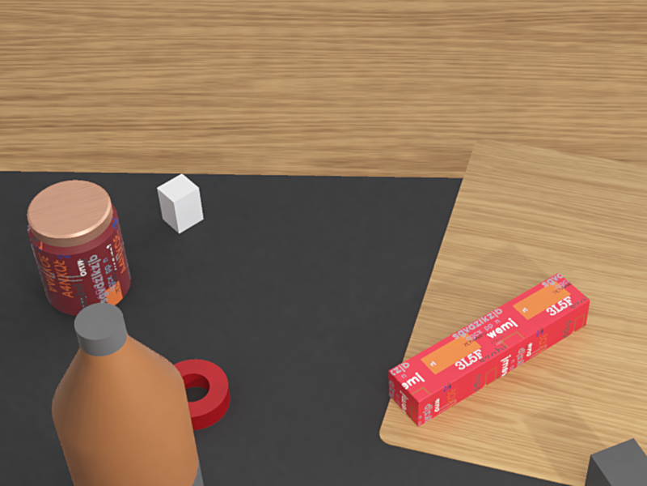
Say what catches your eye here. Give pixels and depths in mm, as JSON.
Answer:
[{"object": "bottle", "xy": [123, 410], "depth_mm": 788}, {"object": "box", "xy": [488, 348], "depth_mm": 1096}]

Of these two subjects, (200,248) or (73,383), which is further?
(200,248)

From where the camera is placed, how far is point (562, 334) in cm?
113.9

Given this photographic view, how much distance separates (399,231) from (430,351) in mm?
192

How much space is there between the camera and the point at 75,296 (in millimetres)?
1165

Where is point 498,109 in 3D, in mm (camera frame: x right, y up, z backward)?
(370, 281, -2652)

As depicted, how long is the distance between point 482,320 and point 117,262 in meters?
0.341

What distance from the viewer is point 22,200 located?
51.50 inches

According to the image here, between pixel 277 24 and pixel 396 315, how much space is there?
1822mm

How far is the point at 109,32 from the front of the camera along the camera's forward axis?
2.901 m

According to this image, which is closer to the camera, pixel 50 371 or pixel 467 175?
pixel 50 371

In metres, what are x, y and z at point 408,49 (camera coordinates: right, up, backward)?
(0.191, 0.432, -2.810)

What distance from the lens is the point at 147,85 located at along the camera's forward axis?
2.757 metres

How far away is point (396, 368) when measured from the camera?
108.4 cm

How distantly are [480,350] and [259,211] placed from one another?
30.3cm

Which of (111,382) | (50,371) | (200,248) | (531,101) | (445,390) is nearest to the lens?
(111,382)

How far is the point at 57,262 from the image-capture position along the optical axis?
1135 mm

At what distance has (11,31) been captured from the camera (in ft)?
9.575
